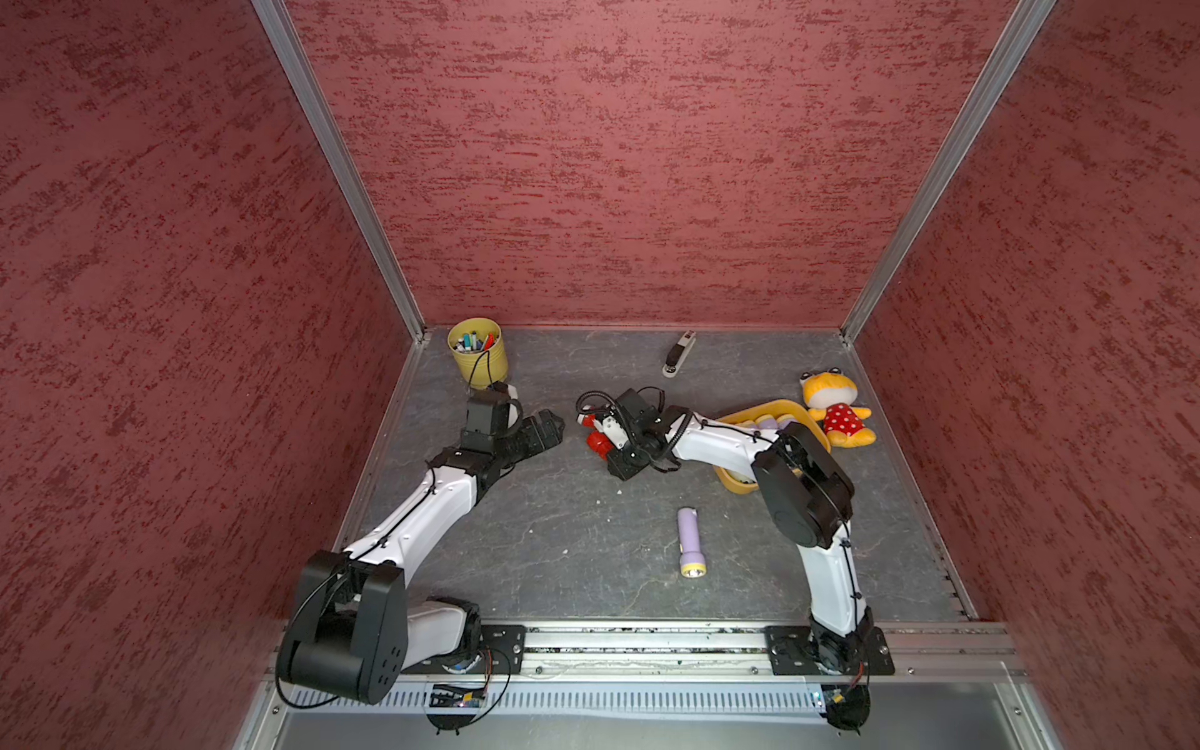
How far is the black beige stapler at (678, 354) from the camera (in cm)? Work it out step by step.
Edges: (666, 377), (689, 330)
Physical span ≈ 13.9 cm
Span in pixels = √((689 − 666)² + (377 − 330)²) = 52 px
Focal length ≈ 450 px
Depth = focal length × physical span / span in pixels = 450 × 13.9 / 52 = 120.3 cm
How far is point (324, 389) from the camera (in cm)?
87.1
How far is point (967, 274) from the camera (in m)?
0.872
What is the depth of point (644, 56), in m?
0.762
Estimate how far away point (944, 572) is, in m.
0.869
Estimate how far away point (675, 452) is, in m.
0.706
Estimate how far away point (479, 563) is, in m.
0.847
